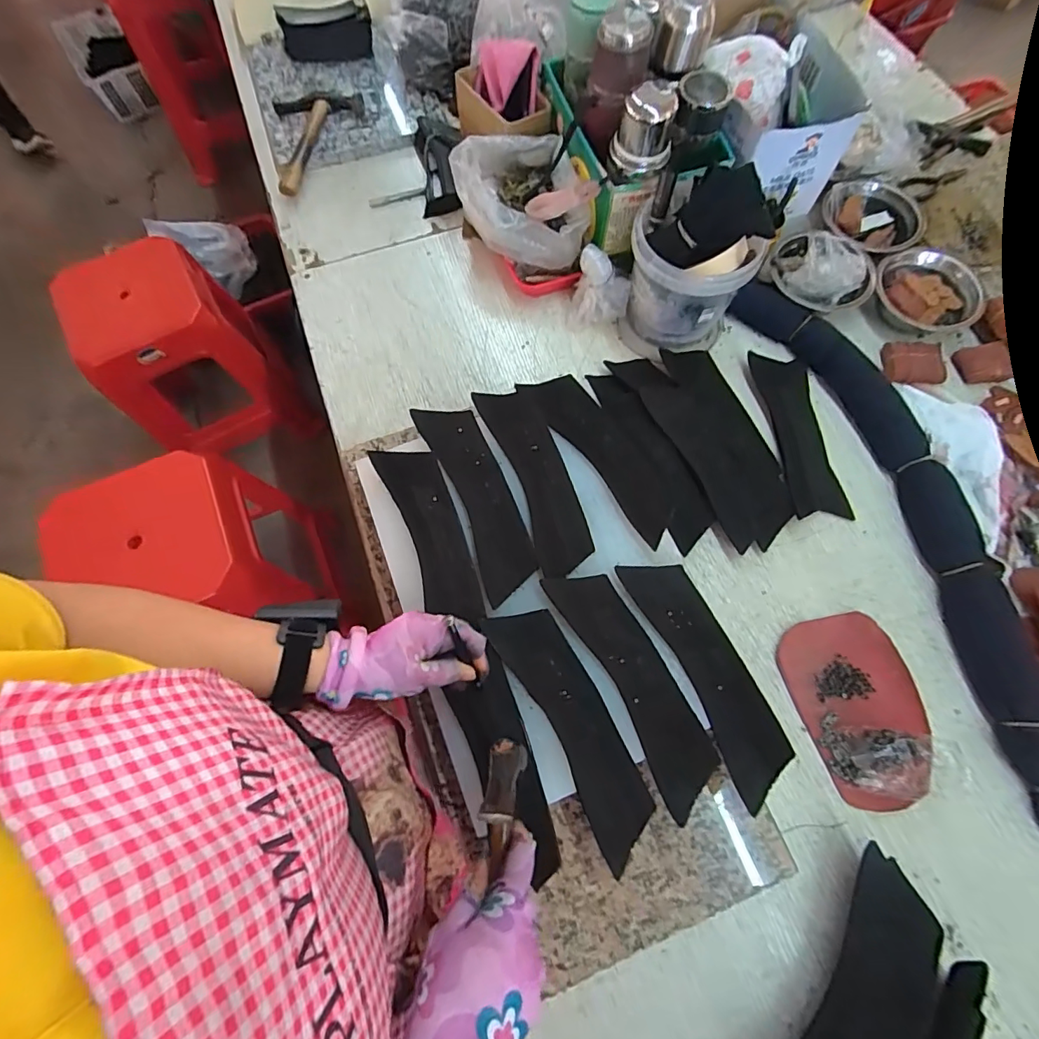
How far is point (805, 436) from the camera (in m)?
0.631
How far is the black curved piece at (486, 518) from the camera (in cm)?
53.5
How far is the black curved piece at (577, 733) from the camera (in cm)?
45.9
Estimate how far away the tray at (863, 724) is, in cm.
51.8
